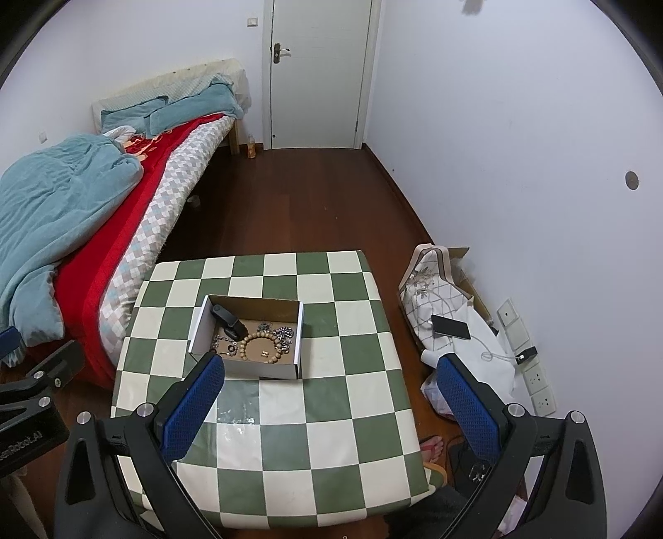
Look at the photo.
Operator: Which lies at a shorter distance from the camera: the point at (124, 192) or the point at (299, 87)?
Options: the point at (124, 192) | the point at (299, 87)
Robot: the point at (124, 192)
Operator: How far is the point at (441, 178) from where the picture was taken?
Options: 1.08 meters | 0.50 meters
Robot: 1.08 meters
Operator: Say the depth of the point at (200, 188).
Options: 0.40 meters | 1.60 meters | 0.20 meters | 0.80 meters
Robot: 1.60 meters
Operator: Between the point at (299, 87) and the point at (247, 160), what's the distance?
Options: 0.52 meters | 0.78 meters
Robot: 0.78 meters
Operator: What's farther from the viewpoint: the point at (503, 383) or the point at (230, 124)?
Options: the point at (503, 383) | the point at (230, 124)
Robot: the point at (230, 124)
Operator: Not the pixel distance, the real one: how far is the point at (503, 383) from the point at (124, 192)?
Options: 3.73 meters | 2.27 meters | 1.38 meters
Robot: 1.38 meters
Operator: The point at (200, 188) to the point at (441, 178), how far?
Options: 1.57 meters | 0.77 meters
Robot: 1.57 meters
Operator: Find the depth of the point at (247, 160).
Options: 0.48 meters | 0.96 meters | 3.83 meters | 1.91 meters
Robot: 1.91 meters
